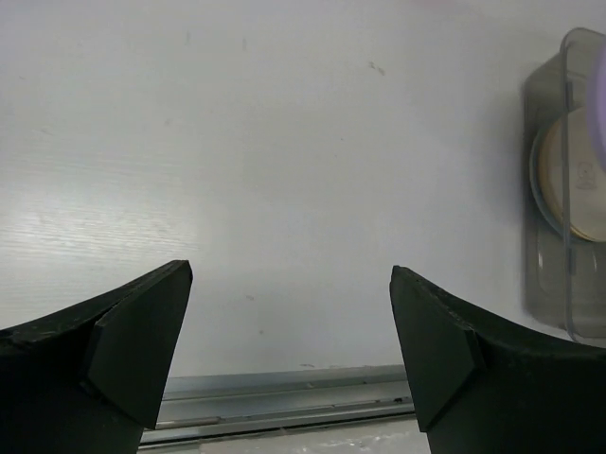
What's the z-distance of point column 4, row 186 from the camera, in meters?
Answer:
0.352 m
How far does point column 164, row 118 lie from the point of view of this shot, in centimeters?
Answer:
40.2 cm
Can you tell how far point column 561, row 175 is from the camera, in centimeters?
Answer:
50.5 cm
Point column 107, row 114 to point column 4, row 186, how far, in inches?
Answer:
4.7 in
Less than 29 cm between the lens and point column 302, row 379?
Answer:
no
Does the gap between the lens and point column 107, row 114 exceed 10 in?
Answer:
yes
